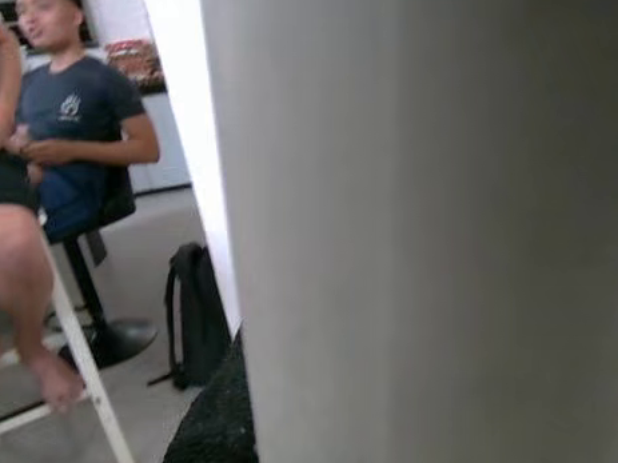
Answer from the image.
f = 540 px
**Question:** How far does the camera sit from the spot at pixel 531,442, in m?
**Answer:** 0.050 m

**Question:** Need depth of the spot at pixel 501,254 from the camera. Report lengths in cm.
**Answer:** 4.1 cm

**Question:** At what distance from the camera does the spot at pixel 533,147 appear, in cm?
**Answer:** 3.7 cm

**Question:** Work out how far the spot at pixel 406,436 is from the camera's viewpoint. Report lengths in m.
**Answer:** 0.053 m

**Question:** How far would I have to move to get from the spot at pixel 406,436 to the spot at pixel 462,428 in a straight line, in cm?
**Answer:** 0.6 cm

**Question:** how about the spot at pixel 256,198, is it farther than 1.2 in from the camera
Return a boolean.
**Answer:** true

